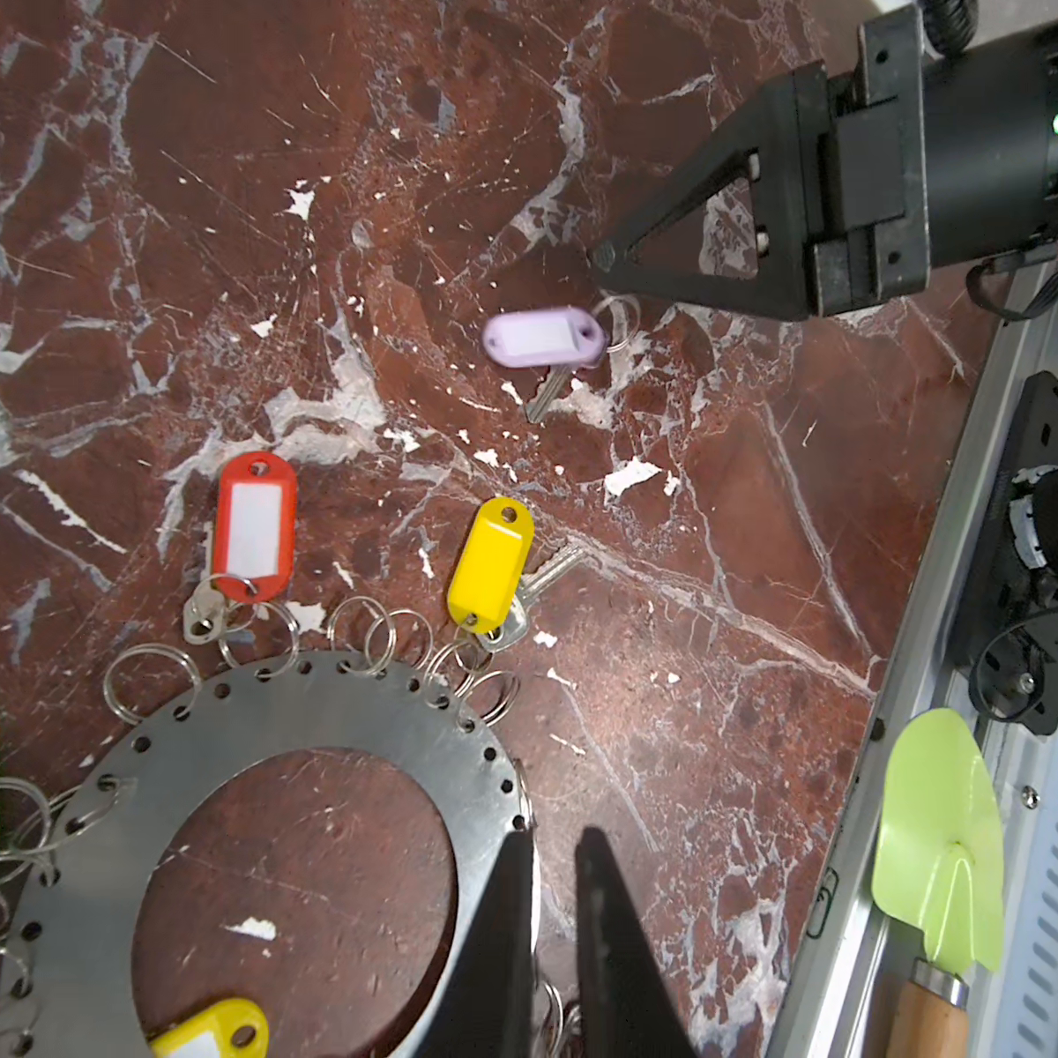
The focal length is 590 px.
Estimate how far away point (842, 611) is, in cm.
27.6
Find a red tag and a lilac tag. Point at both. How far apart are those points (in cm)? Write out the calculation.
Red tag: at (255, 487), depth ≈ 18.6 cm
Lilac tag: at (543, 336), depth ≈ 23.7 cm
Offset in the image plane ≈ 10.8 cm
Depth offset = 23.7 - 18.6 = 5.1 cm
Distance = sqrt(offset in the image plane^2 + depth offset^2) = sqrt(10.8^2 + 5.1^2) = 11.9 cm
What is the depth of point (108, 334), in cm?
18.7
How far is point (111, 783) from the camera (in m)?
0.163
